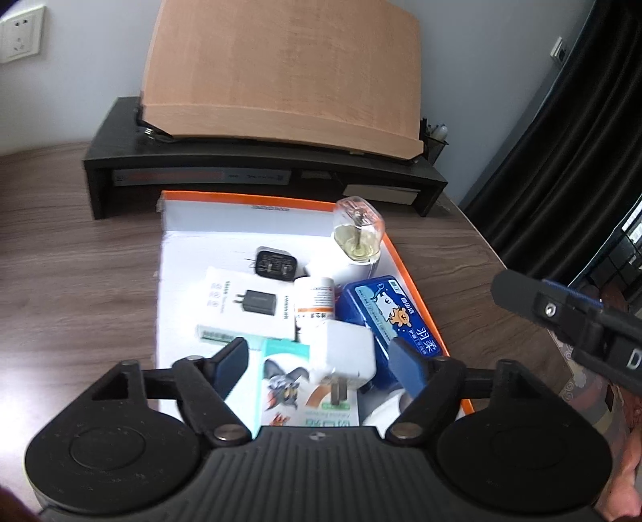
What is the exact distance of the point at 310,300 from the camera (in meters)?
0.227

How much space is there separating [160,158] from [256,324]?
0.182m

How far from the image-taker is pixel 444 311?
33.7 centimetres

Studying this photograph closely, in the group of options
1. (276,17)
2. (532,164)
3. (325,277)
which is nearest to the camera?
(325,277)

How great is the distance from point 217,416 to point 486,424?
66 mm

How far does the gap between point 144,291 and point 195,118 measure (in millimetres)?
174

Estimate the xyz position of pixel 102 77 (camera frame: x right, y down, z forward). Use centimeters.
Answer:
(-31.9, -28.8, 27.7)

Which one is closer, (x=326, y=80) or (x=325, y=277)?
(x=325, y=277)

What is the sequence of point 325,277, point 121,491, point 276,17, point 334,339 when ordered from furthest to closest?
point 276,17, point 325,277, point 334,339, point 121,491

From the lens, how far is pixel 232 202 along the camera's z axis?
27.5cm

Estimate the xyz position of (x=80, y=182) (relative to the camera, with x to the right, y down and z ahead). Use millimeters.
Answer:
(-304, -116, 276)

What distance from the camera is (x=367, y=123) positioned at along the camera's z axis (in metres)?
0.361

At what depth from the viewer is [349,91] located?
13.19 inches

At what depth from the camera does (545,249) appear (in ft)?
2.186

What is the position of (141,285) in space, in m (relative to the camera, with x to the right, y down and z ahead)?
(-0.156, 0.010, 0.229)

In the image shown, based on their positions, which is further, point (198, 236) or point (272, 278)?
point (198, 236)

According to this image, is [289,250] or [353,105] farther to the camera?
[353,105]

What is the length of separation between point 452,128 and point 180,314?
2.282 feet

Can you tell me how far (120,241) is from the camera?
248 millimetres

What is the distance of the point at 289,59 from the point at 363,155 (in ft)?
0.515

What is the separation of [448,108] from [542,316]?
0.640m

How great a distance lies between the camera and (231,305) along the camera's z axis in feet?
0.716

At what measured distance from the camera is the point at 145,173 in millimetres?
294
